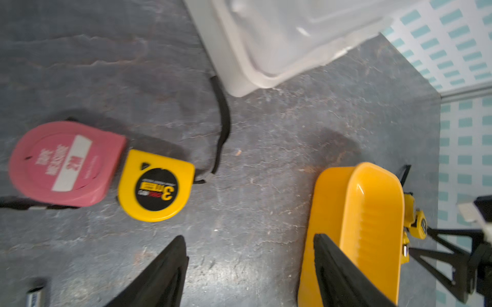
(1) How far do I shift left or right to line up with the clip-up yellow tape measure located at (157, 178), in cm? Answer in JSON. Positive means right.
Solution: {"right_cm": -8.0}
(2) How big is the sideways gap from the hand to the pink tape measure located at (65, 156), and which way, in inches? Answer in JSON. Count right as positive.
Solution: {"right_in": -5.4}
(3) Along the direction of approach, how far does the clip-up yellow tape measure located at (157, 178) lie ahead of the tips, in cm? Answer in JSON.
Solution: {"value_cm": 6.3}
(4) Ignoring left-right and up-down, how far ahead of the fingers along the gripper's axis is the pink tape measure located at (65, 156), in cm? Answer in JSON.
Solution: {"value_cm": 5.0}
